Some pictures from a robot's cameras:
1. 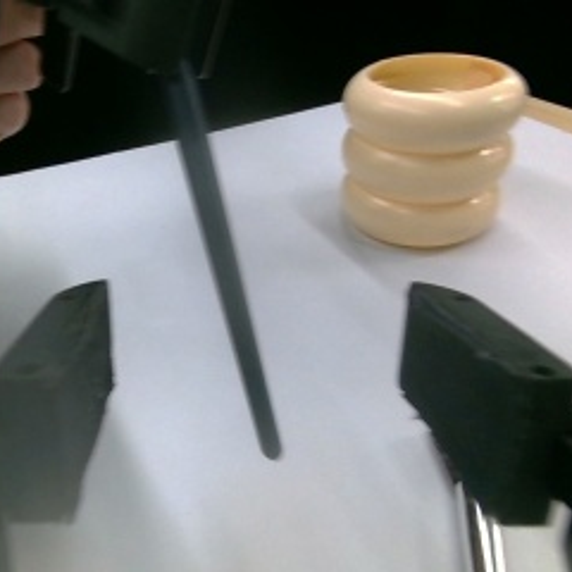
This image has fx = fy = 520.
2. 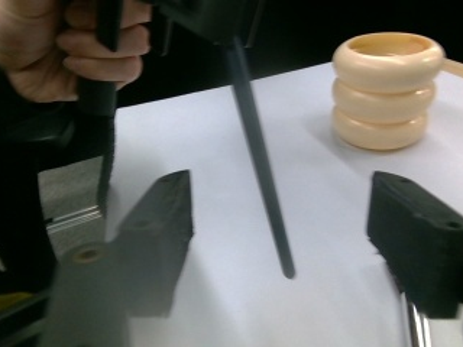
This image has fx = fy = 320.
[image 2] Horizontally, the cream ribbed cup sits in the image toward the right.
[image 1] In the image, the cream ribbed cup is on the right.
